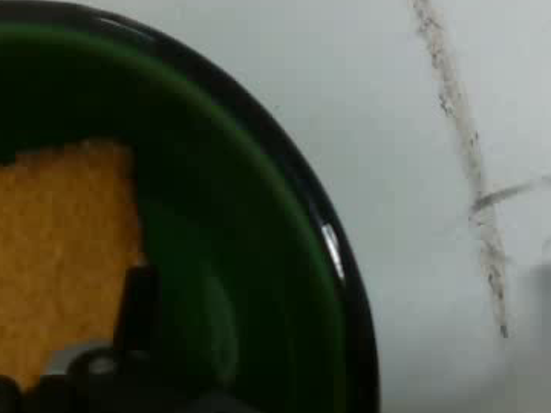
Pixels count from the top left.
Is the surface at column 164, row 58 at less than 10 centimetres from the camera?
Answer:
no
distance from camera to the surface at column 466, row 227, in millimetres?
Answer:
I'd say 226 millimetres.
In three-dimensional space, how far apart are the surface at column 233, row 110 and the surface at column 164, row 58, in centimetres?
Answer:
Approximately 1.9 centimetres.
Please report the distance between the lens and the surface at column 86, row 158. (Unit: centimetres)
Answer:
I'd estimate 22.3 centimetres.
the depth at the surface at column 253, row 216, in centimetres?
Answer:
21.2 centimetres from the camera.
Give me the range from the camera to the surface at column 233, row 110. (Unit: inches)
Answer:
The surface at column 233, row 110 sits about 7.9 inches away.
